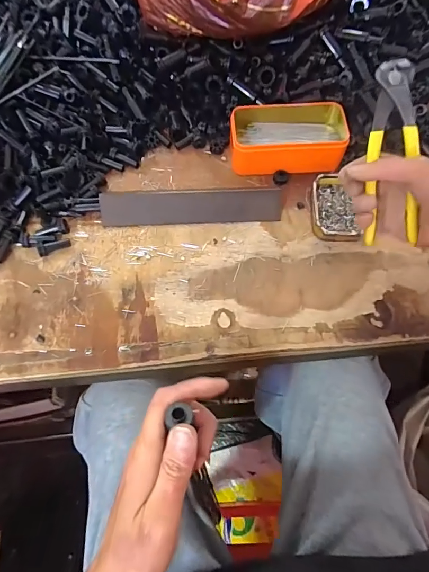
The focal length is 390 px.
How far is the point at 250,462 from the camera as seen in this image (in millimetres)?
1006

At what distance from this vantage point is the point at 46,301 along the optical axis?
437 millimetres

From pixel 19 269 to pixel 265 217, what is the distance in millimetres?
300

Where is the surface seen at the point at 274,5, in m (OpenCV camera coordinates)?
(0.069, -0.327, 0.452)

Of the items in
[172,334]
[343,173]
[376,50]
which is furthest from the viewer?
[376,50]

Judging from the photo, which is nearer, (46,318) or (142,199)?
(46,318)

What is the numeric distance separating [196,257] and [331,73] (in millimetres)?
318

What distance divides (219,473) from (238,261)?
76.3cm

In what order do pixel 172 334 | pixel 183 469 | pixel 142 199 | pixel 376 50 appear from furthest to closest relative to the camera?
pixel 376 50
pixel 142 199
pixel 172 334
pixel 183 469

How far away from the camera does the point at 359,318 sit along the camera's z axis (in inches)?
16.59

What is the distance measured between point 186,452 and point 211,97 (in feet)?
1.478

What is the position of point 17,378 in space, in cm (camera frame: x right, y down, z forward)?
(-20.5, 9.7, 40.3)

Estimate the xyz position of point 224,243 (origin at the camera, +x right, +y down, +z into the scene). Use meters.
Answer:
(0.012, -0.051, 0.468)

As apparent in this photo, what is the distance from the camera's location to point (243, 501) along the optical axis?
38.62 inches

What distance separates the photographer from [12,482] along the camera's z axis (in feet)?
3.298

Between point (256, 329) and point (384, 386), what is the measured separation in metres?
0.239

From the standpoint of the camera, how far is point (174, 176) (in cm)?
51.2

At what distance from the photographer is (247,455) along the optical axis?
101.0 cm

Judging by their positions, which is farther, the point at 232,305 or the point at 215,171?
the point at 215,171

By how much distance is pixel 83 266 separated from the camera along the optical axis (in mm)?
455

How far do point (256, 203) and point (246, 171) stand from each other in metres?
0.054

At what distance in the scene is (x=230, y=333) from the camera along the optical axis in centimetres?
41.8
